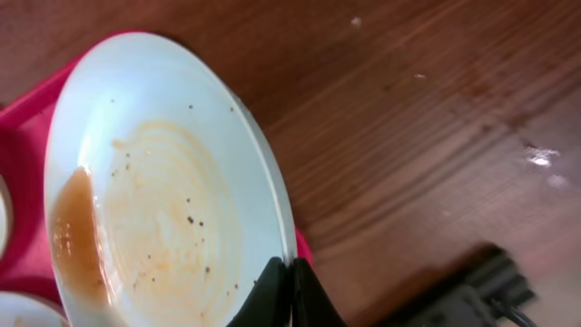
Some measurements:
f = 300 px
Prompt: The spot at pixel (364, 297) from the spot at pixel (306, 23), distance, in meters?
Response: 0.280

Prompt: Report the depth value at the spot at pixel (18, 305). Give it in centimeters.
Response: 28.9

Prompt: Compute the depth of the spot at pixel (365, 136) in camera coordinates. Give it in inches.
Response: 11.4

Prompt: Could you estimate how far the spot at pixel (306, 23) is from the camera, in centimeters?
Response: 28.2

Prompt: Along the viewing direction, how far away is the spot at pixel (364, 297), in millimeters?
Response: 302

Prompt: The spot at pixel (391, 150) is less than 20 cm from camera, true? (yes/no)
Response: No.

